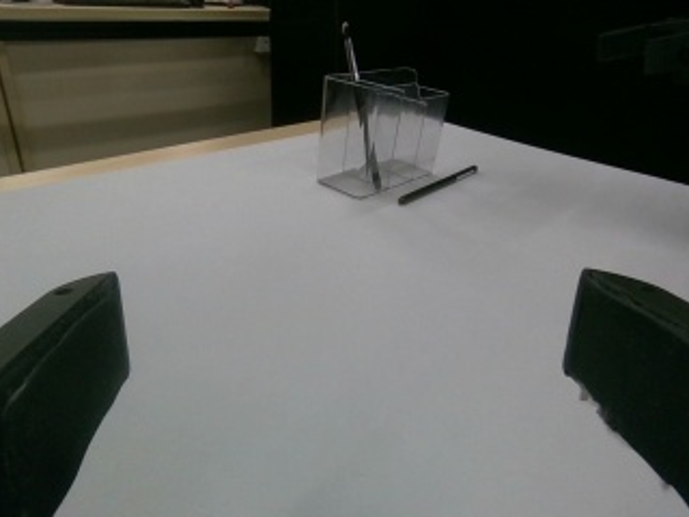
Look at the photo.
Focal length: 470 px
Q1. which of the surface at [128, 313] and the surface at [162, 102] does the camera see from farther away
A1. the surface at [162, 102]

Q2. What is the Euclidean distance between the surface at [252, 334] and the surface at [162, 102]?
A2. 1.559 meters

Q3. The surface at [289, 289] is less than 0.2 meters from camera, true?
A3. no

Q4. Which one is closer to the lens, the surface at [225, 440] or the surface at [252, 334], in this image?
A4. the surface at [225, 440]

